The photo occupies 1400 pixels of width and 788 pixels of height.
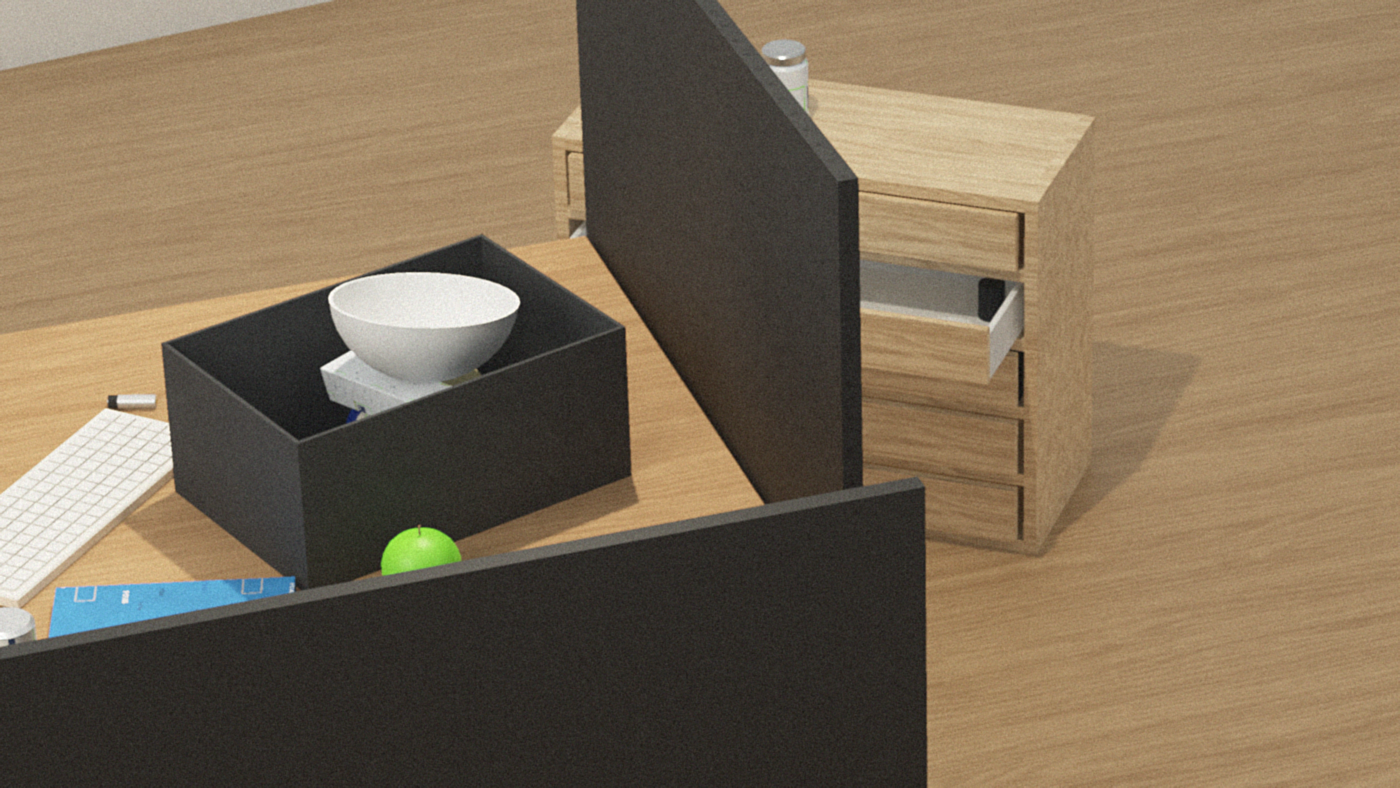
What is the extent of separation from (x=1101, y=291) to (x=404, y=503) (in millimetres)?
2474

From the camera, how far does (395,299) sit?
4.87m

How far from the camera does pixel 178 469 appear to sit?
4.84 meters

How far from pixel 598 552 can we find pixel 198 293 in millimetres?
2928

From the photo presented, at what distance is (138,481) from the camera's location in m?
4.85

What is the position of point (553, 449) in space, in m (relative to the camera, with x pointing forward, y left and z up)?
(4.787, 0.145, -0.055)

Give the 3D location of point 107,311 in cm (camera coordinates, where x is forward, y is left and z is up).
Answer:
(703.7, 86.4, 12.0)

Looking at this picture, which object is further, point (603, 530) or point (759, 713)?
point (603, 530)

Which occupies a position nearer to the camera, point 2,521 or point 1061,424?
point 2,521

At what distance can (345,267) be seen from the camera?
7138mm

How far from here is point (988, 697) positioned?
6.05 metres

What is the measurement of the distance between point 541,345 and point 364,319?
26.9 cm

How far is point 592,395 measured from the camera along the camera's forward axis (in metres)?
4.79

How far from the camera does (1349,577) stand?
20.608 feet

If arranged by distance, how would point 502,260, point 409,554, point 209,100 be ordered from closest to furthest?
point 409,554
point 502,260
point 209,100

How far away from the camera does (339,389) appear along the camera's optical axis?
4851 mm

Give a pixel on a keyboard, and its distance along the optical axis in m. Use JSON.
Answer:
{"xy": [78, 498], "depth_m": 4.820}

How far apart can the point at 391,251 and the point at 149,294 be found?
36.8 cm

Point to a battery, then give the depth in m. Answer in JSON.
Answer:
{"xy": [131, 401], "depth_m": 5.007}
